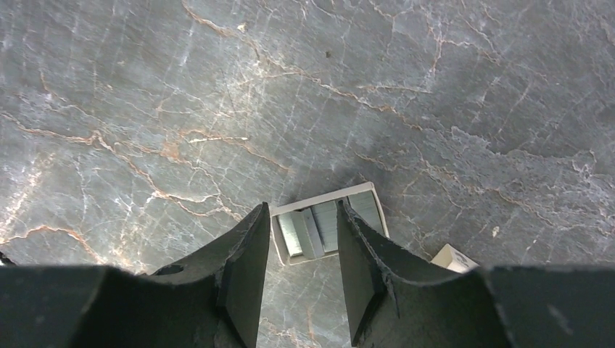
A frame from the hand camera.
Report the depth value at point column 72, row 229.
The camera is separated from point column 72, row 229 by 19.4cm.

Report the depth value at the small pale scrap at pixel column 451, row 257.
The camera is separated from the small pale scrap at pixel column 451, row 257 by 15.8cm.

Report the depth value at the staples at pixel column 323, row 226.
The camera is separated from the staples at pixel column 323, row 226 by 17.3cm.

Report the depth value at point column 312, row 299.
The camera is separated from point column 312, row 299 by 18.5cm.

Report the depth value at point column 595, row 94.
The camera is separated from point column 595, row 94 by 14.5cm.

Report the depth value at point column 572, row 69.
The camera is separated from point column 572, row 69 by 14.4cm.

